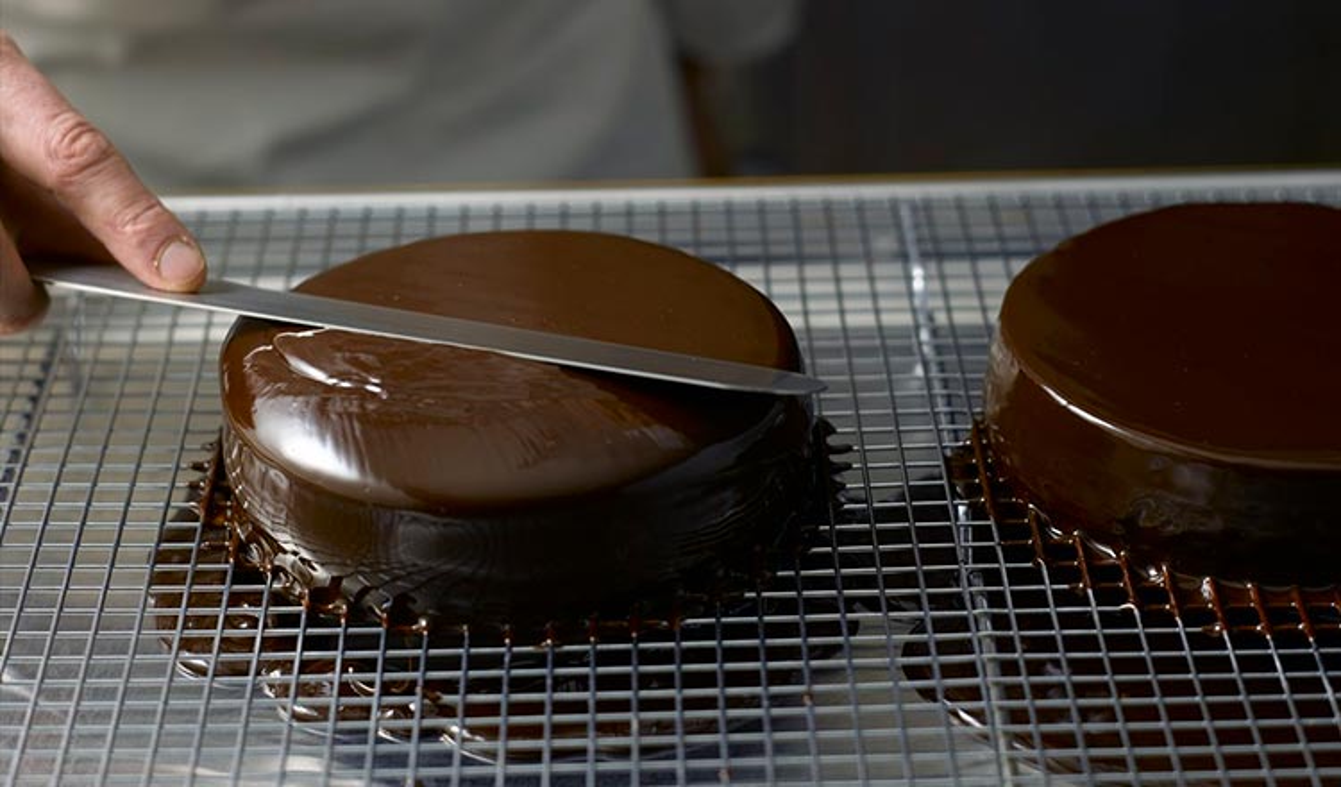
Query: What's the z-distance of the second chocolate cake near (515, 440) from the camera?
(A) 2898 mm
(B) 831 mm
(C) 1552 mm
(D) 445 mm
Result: (B)
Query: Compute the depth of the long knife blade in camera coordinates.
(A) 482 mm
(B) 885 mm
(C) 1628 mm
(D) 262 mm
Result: (B)
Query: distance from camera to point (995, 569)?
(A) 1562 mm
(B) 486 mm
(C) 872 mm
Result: (C)
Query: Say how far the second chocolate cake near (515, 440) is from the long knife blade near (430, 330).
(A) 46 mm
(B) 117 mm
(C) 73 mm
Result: (C)
